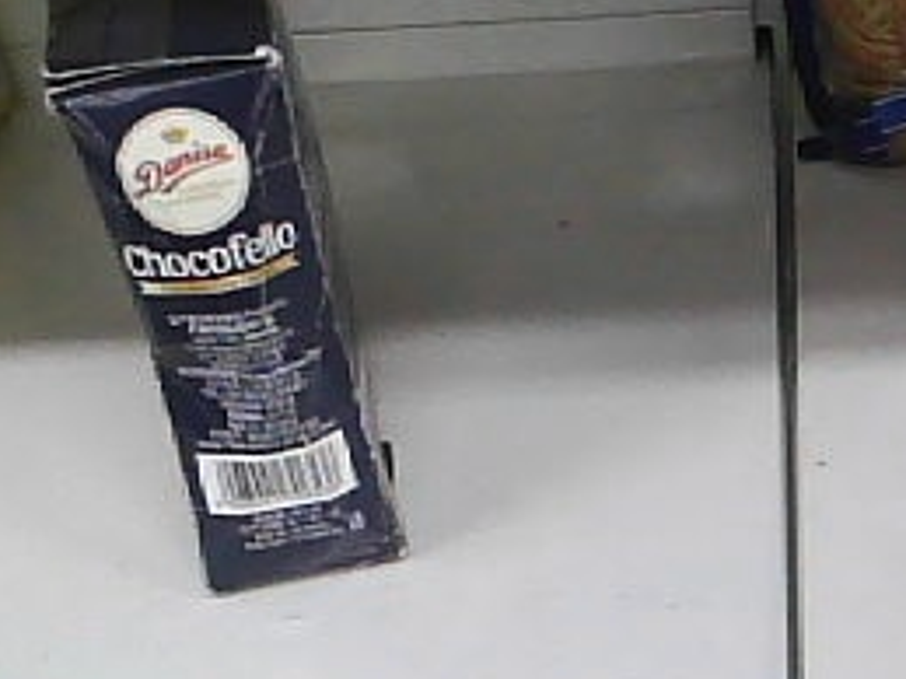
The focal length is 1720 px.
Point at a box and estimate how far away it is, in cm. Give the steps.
Pixel: (169, 82)
Endpoints: (113, 239), (322, 184)
Span in the image = √((322 − 113)² + (239 − 184)²) = 216 px
Physical span ≈ 4.0 cm
Distance from the camera = focal length × physical span / span in the image = 1720 × 4.0 / 216 = 31.9 cm
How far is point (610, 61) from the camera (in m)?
0.597
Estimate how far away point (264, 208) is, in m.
0.321
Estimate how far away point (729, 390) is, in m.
0.424
